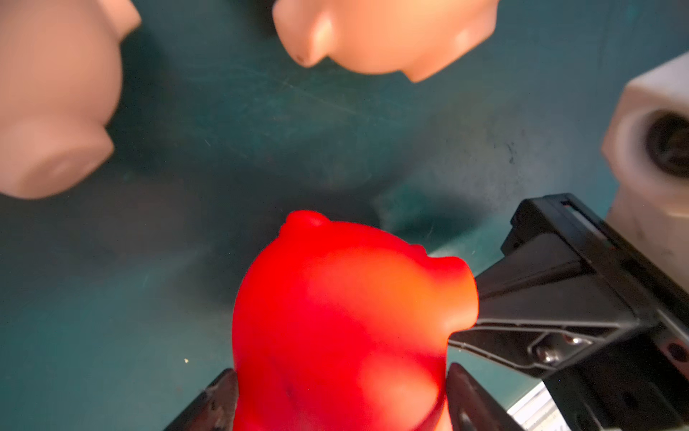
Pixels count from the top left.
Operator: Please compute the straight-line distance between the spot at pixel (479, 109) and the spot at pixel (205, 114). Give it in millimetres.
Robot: 184
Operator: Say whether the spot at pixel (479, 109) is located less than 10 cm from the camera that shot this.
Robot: no
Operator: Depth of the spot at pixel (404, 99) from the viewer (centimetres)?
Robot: 15.9
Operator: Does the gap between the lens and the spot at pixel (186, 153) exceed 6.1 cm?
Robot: yes
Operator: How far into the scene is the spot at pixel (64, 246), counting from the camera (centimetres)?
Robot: 12.0
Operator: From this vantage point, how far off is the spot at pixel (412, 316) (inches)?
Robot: 3.3
